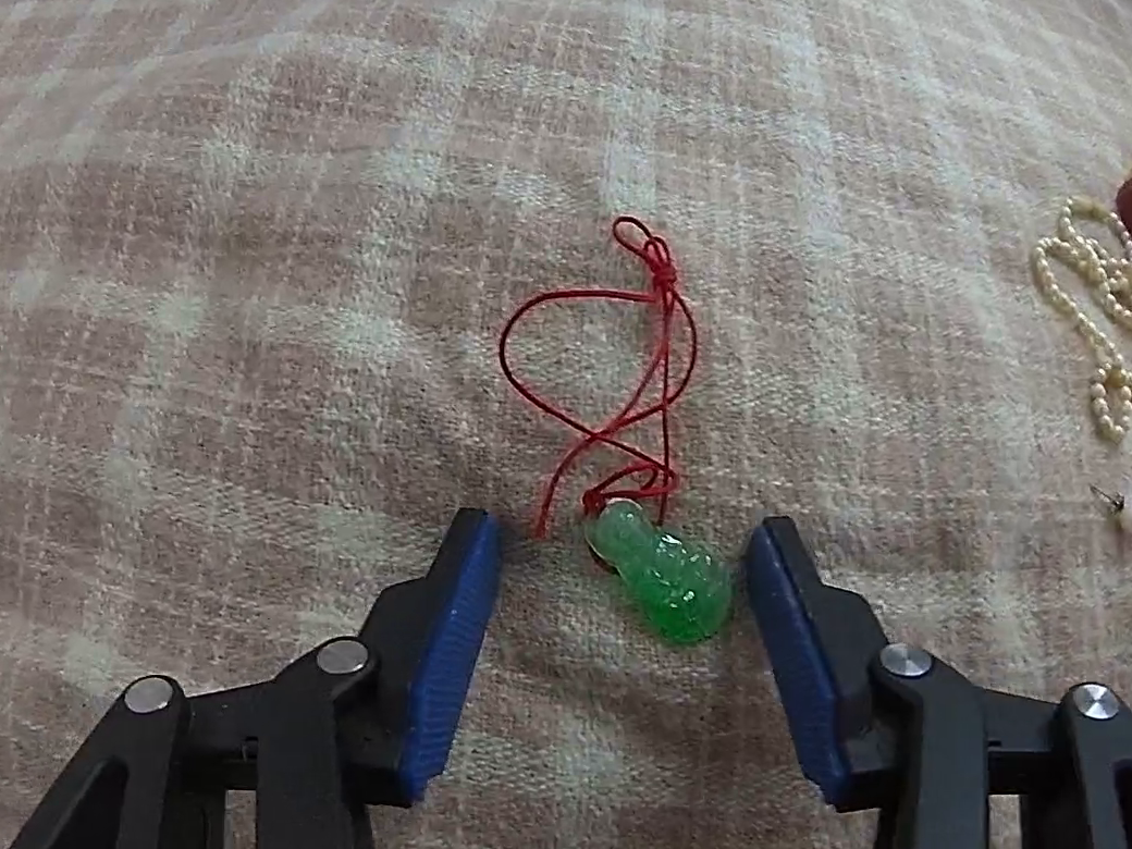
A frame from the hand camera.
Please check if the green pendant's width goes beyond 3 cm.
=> Nope
